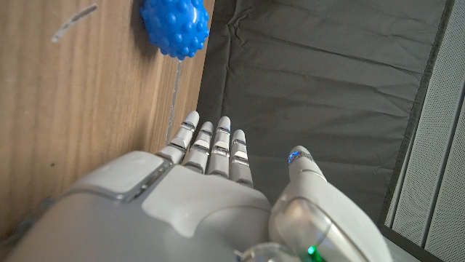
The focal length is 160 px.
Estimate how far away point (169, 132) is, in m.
0.305
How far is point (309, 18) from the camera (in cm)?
55.3
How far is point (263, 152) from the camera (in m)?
0.604
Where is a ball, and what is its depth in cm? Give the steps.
Position in the image: (176, 26)
Edges: (147, 30), (208, 30)
Apparent size = 208 - 147 = 61 px
Actual size ≈ 5.6 cm
Depth = focal length × actual size / apparent size = 160 × 5.6 / 61 = 14.7 cm
